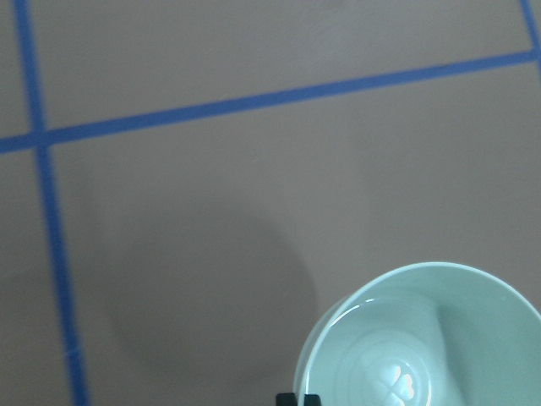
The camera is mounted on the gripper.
### Can you tell me whether the spot at pixel (274,309) or the spot at pixel (471,70) is closer to the camera?
the spot at pixel (274,309)

### Can you tell me whether the spot at pixel (256,299) or the spot at pixel (402,317) is closer to the camera?
the spot at pixel (402,317)

### At what distance from the camera does the spot at pixel (259,204) appear? [cm] Round it. Write numbers in words.
twenty-eight centimetres

